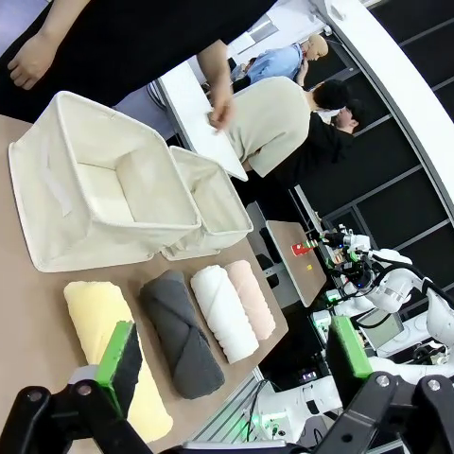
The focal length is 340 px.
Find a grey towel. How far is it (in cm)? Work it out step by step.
Position in the image: (197, 374)
Edge pixels: (161, 343), (200, 327)
Apparent size = √((200 - 161)² + (343 - 327)²) = 42 px
True size ≈ 6.8 cm
Depth = focal length · true size / apparent size = 340 · 6.8 / 42 = 55.0 cm
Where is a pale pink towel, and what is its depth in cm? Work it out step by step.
Position in the image: (264, 321)
Edge pixels: (235, 262), (268, 336)
Apparent size = √((268 - 235)² + (336 - 262)²) = 81 px
True size ≈ 22.0 cm
Depth = focal length · true size / apparent size = 340 · 22.0 / 81 = 92.3 cm
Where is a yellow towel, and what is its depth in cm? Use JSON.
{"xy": [96, 303], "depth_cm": 40.1}
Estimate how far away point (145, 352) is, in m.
0.51
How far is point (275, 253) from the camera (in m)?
2.10
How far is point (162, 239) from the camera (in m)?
0.58
